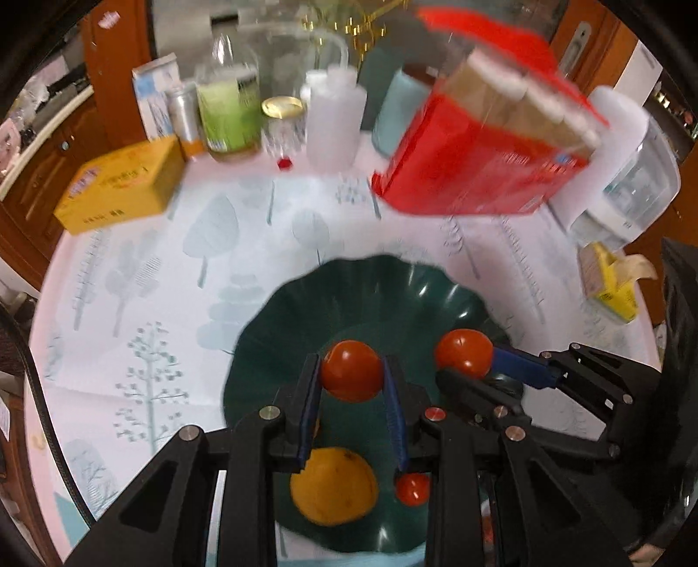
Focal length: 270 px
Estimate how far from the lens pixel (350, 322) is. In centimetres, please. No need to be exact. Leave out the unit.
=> 21
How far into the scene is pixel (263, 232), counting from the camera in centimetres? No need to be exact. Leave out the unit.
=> 25
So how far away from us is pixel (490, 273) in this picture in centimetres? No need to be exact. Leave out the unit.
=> 27
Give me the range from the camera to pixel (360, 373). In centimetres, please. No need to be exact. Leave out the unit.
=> 11
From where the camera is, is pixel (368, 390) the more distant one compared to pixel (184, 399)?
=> No
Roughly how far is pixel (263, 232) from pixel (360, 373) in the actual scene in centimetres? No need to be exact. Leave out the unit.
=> 19
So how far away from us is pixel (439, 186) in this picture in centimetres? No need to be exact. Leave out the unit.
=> 24
